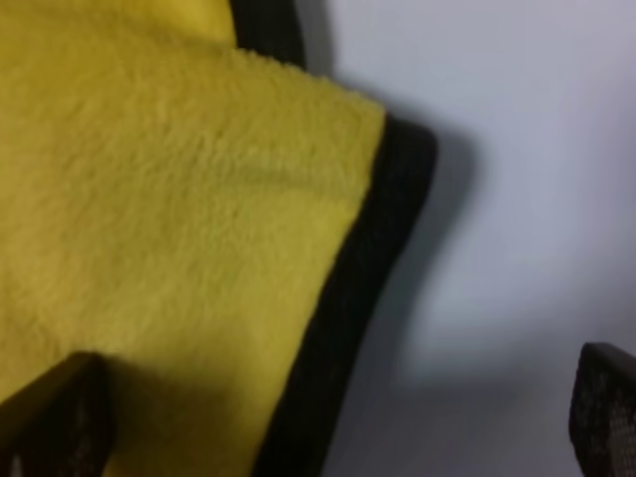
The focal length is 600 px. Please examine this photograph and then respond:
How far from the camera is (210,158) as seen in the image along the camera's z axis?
103 millimetres

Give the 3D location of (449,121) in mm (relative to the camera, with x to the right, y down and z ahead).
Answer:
(25, -23, 119)

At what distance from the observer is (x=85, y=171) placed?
0.10 meters

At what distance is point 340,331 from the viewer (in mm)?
115

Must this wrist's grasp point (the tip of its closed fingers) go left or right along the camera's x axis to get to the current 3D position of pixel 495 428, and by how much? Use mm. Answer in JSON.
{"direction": "right", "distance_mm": 37}

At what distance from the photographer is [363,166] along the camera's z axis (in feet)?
0.35

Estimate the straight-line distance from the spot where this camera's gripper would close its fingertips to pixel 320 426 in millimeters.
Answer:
8

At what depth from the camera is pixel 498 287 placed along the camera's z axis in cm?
12.9

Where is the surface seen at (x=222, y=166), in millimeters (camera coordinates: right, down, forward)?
(-17, -12, 104)

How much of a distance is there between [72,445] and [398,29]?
3.77 inches

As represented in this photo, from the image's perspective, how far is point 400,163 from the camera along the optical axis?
109mm

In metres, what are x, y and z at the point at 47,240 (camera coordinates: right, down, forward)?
(-0.049, 0.000, 0.109)

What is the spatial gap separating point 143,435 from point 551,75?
10.5cm

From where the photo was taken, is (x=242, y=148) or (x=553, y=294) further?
(x=553, y=294)

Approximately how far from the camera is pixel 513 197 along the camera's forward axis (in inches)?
4.85

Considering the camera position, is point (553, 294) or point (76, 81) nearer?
point (76, 81)

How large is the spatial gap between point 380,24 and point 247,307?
0.06 meters

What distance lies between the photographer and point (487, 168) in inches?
4.78

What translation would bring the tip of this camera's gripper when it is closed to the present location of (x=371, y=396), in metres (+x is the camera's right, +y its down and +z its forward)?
(0.009, 0.005, 0.016)

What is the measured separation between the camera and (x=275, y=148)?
0.10 meters

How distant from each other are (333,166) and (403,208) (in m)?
0.02
